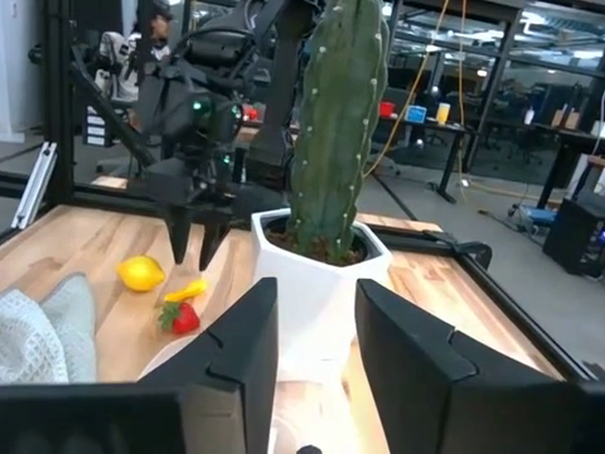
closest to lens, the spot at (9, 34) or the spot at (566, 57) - the spot at (9, 34)
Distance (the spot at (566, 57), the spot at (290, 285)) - 5.6m
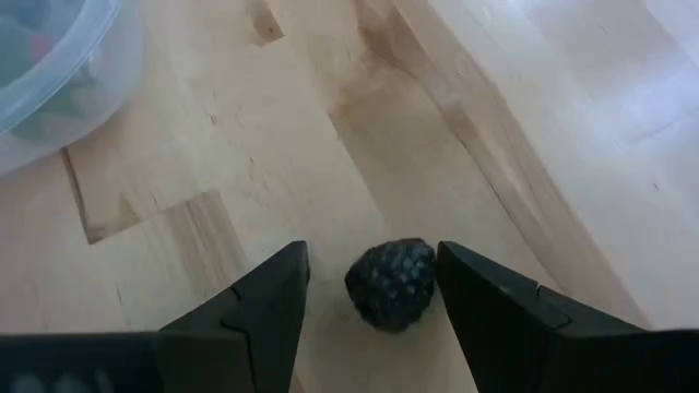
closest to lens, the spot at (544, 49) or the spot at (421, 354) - the spot at (421, 354)
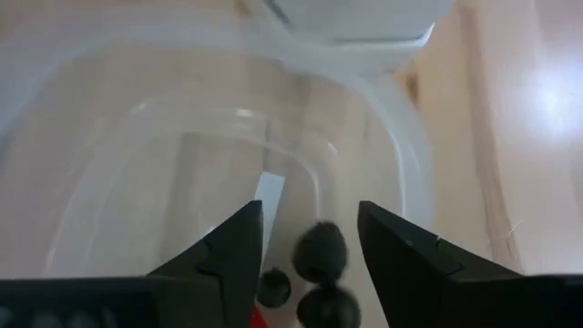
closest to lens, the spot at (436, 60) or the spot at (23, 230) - the spot at (23, 230)
